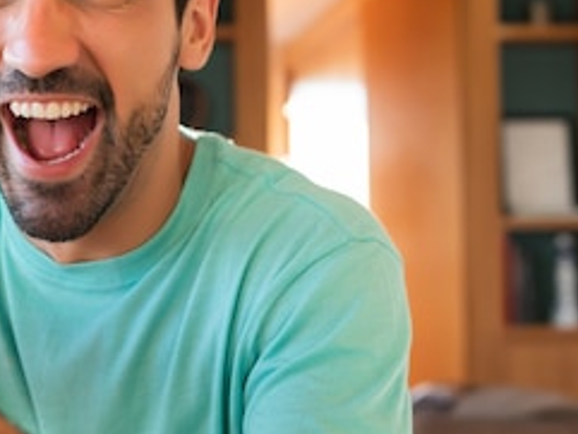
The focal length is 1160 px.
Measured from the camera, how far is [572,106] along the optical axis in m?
5.76

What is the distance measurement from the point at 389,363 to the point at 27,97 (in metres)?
0.38

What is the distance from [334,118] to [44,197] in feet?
25.8

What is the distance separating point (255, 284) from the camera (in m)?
0.96

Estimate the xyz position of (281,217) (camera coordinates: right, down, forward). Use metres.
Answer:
(-0.01, 0.00, 1.00)

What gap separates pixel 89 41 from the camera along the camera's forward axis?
987mm

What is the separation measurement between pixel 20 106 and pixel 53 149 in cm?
5

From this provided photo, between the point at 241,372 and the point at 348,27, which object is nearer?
the point at 241,372

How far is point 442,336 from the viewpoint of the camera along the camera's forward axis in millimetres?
5629

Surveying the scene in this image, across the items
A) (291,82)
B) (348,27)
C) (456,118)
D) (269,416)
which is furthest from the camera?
(291,82)

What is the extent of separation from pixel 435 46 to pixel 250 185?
4713mm

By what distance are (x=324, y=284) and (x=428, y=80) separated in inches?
193

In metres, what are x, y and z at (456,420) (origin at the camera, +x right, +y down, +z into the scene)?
(0.33, 0.41, 2.46)

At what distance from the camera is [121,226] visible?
3.42 feet

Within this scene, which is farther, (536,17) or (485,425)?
(536,17)

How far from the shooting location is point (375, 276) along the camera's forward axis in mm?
939

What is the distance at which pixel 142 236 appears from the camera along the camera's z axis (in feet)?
3.46

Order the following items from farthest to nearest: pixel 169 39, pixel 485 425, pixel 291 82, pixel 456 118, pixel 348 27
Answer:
pixel 291 82
pixel 348 27
pixel 456 118
pixel 485 425
pixel 169 39

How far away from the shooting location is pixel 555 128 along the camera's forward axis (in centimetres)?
563

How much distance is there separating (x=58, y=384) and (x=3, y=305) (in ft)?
0.32

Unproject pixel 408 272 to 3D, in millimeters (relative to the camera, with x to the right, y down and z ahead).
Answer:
(578, 269, 5881)

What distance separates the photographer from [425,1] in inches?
226

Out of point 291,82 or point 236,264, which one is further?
point 291,82
